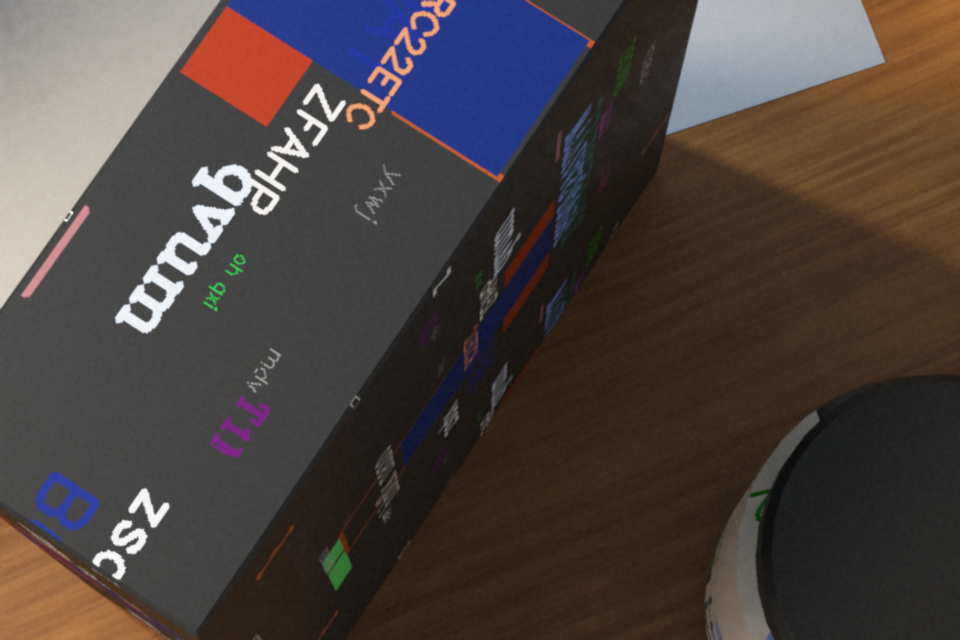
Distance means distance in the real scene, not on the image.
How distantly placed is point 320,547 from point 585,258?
152 mm

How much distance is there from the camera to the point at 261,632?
479mm

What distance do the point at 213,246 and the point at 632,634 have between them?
0.229m

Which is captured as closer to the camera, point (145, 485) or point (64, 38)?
point (145, 485)

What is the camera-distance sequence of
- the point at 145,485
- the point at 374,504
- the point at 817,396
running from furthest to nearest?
the point at 817,396 > the point at 374,504 > the point at 145,485

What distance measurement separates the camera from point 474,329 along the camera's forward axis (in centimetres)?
50.4

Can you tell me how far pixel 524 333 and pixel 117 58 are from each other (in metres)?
0.140

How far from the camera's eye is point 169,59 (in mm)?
654

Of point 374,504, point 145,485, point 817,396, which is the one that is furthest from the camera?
point 817,396

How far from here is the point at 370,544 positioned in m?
0.555

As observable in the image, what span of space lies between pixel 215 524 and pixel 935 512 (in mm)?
172

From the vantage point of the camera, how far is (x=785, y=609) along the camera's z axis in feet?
1.704

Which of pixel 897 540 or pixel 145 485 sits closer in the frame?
pixel 145 485

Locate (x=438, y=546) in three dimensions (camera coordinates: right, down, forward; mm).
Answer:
(-10, 55, 627)

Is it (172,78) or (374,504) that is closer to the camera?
(172,78)

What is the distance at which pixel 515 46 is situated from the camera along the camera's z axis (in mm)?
436

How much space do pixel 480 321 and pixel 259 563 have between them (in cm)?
9.5

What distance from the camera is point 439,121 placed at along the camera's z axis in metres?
0.433

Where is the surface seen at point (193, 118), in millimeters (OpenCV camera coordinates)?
(-48, -34, 433)

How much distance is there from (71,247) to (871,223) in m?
0.273

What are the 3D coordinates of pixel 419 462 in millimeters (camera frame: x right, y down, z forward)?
(-13, 30, 549)

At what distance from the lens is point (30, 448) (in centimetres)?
42.1

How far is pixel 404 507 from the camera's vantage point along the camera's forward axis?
57.2cm
